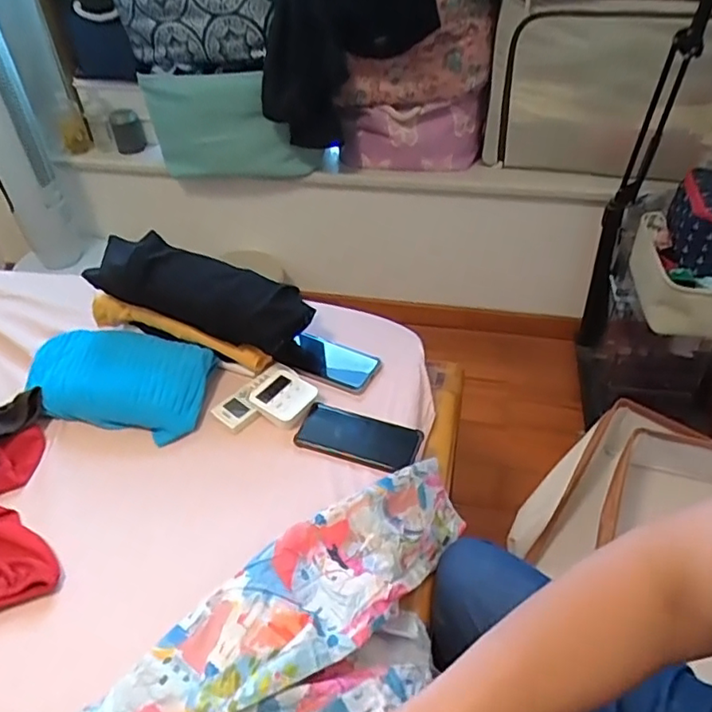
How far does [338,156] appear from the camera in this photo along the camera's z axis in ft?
5.176

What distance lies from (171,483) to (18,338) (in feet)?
1.450

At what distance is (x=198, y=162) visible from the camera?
1634mm

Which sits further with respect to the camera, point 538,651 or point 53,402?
point 53,402

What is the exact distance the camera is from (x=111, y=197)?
5.737 ft

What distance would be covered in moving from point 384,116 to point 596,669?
137.3 centimetres

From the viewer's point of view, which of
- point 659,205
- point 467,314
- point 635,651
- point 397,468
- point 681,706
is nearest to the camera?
point 635,651

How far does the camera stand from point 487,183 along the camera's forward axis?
146.6 cm

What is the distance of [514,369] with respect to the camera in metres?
1.638

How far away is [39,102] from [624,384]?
5.545ft

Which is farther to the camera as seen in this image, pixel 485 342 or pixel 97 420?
pixel 485 342

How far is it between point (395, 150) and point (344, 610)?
124.8 cm

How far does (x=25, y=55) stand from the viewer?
1.599 meters

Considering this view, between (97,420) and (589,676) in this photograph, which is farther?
(97,420)

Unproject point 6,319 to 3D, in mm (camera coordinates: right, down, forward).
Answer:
(-615, -64, 1048)

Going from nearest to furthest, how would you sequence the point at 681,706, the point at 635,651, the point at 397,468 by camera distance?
1. the point at 635,651
2. the point at 681,706
3. the point at 397,468

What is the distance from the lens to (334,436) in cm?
78.8

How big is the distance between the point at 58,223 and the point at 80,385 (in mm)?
950

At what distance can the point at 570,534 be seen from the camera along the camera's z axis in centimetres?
116.7

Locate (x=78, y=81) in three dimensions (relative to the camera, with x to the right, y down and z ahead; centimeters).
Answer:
(-77.9, -77.0, 167.1)

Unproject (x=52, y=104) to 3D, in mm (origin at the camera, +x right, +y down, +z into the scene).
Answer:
(-843, -697, 1653)

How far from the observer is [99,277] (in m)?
0.920

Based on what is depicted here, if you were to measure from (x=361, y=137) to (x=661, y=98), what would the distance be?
28.78 inches
